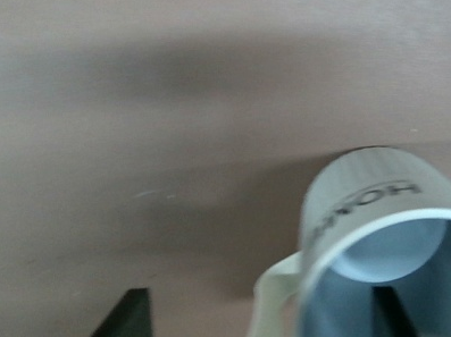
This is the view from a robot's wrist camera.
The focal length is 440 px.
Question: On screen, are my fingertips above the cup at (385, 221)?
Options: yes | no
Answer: no

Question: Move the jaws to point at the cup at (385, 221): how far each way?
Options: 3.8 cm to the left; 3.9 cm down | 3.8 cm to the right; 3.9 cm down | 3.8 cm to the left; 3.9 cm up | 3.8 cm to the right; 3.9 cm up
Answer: 3.8 cm to the right; 3.9 cm up

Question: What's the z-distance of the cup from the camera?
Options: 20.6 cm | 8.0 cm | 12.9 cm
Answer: 12.9 cm

